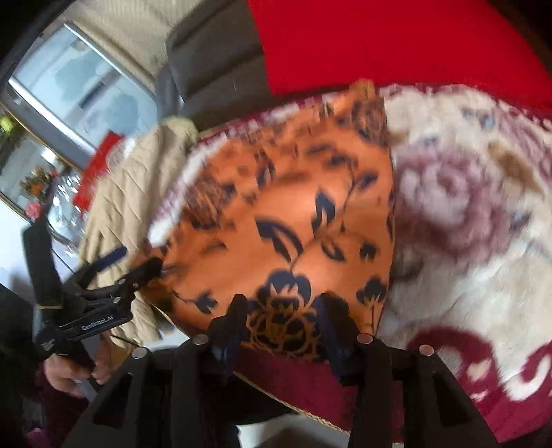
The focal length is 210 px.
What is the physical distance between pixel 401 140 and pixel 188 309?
0.880ft

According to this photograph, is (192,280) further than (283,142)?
No

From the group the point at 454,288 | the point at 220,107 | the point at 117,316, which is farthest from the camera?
the point at 220,107

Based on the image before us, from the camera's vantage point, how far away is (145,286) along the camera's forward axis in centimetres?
17.4

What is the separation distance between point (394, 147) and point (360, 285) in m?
0.163

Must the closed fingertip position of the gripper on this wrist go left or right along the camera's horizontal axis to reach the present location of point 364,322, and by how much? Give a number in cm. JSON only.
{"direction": "right", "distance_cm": 4.8}

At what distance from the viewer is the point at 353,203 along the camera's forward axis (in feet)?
0.441

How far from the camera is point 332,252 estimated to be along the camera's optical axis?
0.411 ft

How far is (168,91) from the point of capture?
0.652 m

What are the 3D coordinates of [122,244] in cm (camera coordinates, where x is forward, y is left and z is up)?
(38.1, 35.2, -0.8)

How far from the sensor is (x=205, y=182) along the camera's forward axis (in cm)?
22.2

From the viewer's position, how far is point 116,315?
130 millimetres

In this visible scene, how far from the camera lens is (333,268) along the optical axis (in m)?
0.121

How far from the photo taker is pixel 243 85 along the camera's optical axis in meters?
0.411

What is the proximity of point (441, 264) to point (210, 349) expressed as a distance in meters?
0.151

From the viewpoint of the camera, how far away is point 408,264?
0.135m

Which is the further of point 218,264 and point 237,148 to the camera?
point 237,148

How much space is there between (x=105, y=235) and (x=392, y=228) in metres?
0.539

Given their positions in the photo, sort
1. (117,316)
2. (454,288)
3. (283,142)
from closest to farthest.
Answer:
(454,288) → (117,316) → (283,142)

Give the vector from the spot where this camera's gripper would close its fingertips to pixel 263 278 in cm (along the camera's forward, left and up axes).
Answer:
(1.0, 1.2, 1.1)

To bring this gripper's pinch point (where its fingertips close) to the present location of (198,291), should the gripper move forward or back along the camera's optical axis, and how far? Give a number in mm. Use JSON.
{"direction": "forward", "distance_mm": 27}

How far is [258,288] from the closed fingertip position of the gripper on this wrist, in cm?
1.8

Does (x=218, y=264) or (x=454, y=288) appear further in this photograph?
(x=218, y=264)

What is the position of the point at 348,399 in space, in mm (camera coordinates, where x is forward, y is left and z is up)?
(119, -51, -119)

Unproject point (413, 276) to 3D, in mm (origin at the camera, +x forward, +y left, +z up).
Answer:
(128, -96, -26)

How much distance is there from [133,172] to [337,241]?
510 mm

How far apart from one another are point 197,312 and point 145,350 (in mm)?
90
